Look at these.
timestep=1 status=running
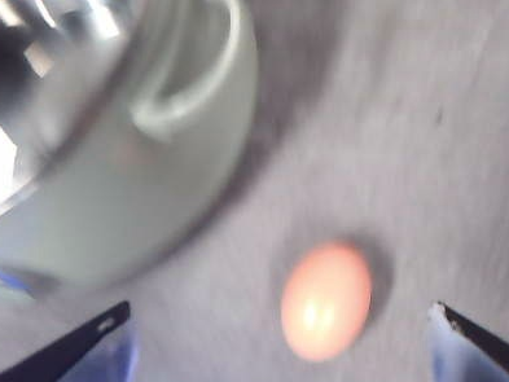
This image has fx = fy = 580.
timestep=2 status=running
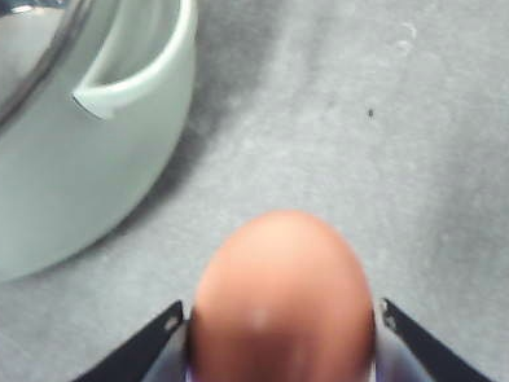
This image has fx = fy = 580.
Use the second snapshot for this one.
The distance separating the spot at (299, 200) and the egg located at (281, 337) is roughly 9.0 inches.
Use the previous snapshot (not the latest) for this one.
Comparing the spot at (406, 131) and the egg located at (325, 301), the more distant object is the spot at (406, 131).
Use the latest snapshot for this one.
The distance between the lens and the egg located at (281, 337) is 4.2 inches.
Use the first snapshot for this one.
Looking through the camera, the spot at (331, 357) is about 11.2 inches away.
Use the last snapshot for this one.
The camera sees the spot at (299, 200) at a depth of 13.1 inches.
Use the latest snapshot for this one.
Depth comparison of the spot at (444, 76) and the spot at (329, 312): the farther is the spot at (444, 76).
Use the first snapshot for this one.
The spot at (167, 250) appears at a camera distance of 14.1 inches.
